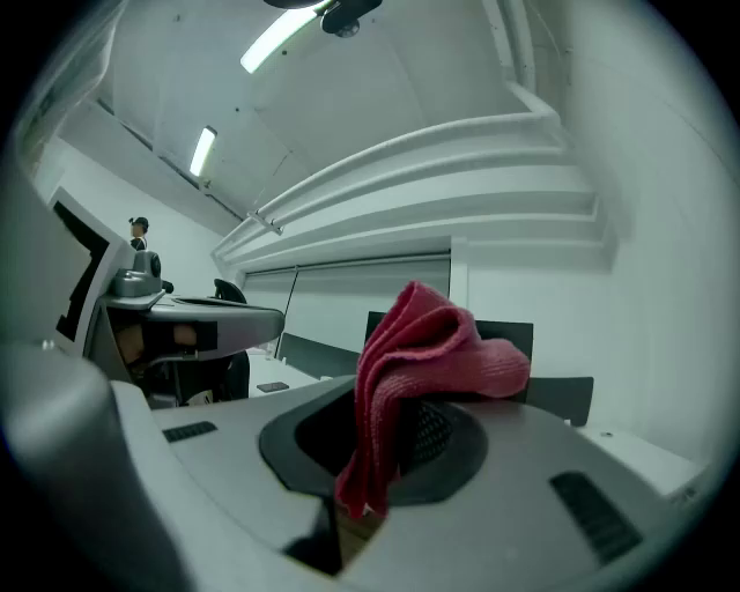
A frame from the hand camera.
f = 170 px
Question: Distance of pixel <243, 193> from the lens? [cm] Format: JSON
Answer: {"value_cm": 275.6}

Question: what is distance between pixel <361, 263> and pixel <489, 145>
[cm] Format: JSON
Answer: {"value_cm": 144.6}

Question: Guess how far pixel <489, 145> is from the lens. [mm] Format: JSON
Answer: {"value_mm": 928}

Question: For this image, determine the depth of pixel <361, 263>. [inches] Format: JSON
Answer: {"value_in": 62.3}

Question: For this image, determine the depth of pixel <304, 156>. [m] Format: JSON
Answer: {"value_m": 1.930}

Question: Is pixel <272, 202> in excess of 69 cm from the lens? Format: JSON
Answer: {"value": true}

